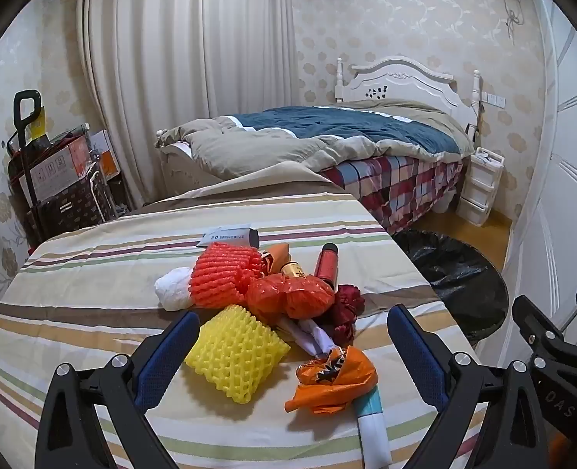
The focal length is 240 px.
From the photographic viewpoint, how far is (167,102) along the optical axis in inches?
59.89

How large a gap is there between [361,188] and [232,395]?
64.8 cm

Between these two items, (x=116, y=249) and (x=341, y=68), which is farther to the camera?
(x=341, y=68)

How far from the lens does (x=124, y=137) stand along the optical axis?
4.610ft

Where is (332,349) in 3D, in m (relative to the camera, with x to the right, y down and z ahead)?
(0.030, 0.078, 0.147)

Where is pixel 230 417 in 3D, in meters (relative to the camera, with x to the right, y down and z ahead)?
(-0.044, 0.137, 0.136)

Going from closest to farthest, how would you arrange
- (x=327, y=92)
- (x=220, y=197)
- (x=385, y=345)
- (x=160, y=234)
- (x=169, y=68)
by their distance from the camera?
1. (x=385, y=345)
2. (x=160, y=234)
3. (x=220, y=197)
4. (x=169, y=68)
5. (x=327, y=92)

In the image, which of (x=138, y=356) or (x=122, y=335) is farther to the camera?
(x=122, y=335)

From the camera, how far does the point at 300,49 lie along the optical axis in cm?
205.4

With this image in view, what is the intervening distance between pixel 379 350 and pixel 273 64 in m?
2.539

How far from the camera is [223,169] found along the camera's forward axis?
0.591m

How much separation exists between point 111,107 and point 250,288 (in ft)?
6.375

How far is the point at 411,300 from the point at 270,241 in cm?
19.4

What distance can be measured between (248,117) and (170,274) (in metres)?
1.177

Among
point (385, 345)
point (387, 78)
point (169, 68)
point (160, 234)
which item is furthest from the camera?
point (387, 78)

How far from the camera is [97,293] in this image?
23.8 cm

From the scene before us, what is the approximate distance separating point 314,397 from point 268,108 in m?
2.470

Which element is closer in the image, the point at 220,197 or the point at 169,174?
the point at 220,197

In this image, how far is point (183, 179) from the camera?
1.223 m

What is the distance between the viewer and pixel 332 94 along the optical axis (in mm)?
2369

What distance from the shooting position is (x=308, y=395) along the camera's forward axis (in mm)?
128

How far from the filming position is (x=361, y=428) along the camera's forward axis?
121mm

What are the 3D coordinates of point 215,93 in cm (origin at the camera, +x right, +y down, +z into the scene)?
(-62.6, -122.2, 173.0)
